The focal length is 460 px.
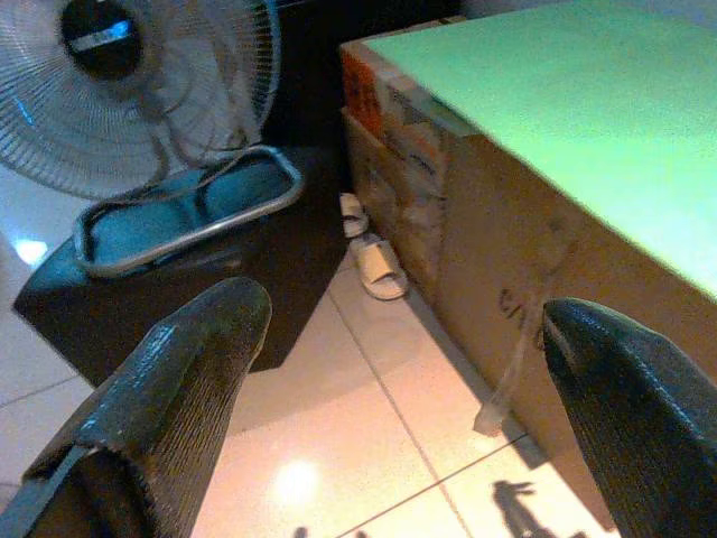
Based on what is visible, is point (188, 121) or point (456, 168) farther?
point (188, 121)

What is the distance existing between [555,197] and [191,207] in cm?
61.0

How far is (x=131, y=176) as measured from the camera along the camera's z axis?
2.436 feet

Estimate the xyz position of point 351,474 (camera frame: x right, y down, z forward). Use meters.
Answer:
(-0.023, 0.340, 0.761)

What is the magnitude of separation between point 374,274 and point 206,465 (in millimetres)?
921

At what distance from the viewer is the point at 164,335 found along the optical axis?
73mm

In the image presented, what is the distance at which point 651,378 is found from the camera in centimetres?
6.7

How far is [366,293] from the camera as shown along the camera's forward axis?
1.009 metres

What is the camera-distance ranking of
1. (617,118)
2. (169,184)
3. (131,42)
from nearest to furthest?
1. (617,118)
2. (131,42)
3. (169,184)

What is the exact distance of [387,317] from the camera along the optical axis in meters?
0.965

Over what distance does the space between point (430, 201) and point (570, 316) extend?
2.049ft

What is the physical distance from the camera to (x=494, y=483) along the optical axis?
0.741 m

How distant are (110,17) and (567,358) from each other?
66.0 cm

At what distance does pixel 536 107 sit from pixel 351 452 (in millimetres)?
608

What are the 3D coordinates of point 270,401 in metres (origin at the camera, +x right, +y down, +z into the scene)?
(-0.176, 0.245, 0.853)

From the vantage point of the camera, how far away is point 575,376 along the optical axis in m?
0.088

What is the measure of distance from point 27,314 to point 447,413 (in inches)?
27.88

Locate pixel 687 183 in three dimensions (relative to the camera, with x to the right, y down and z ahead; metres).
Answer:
(0.280, -0.077, 0.394)

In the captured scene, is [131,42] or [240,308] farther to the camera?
[131,42]

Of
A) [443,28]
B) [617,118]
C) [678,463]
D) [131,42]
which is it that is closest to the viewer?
[678,463]

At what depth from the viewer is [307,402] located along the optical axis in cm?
84.8

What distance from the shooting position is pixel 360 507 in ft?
2.390

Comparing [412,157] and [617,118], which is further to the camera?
[412,157]
